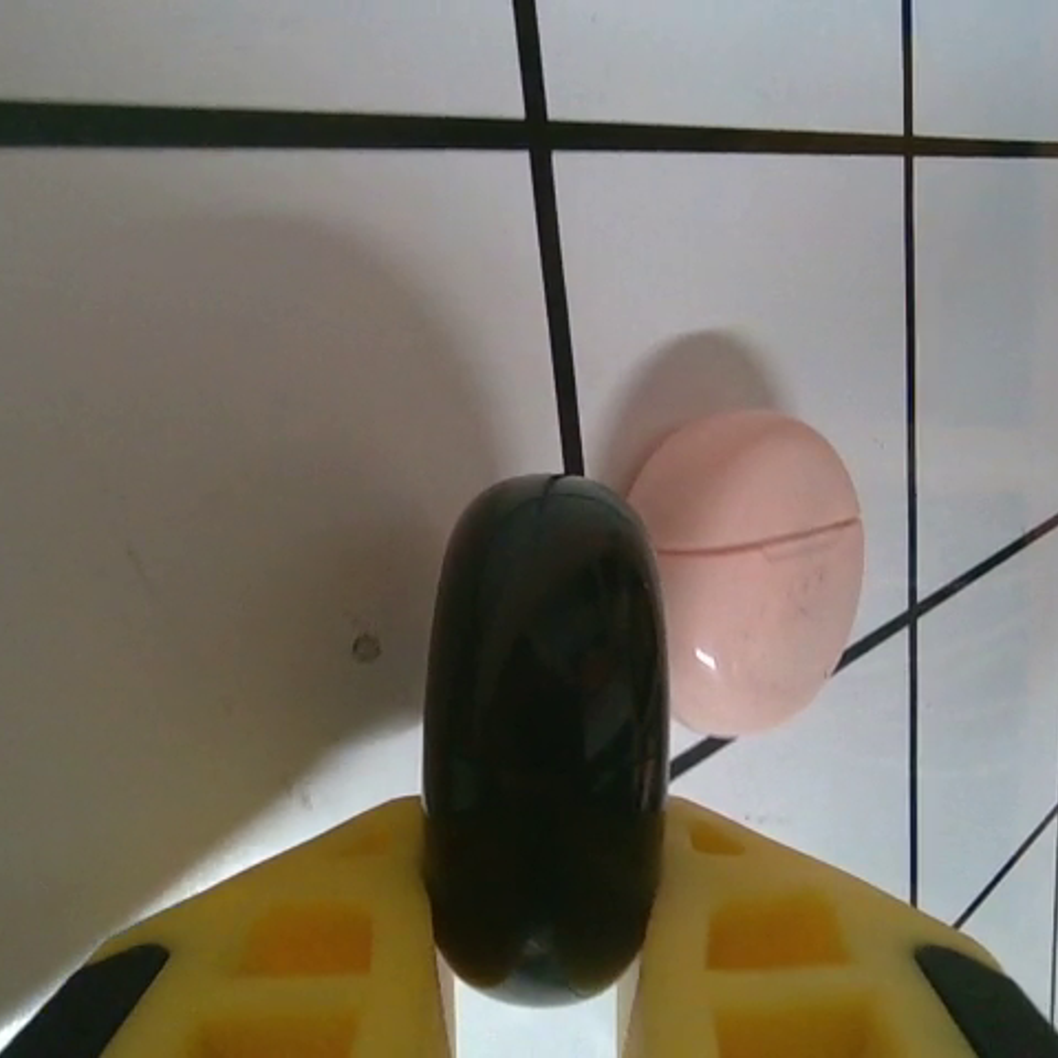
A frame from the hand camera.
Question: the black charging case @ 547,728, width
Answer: Approximately 1.9 cm.

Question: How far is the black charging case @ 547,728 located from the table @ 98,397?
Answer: Approximately 5.4 cm.

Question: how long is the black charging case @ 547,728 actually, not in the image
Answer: Approximately 4.5 cm.

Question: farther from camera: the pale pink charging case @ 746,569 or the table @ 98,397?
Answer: The pale pink charging case.

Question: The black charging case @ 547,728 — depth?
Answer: Approximately 6.5 cm.

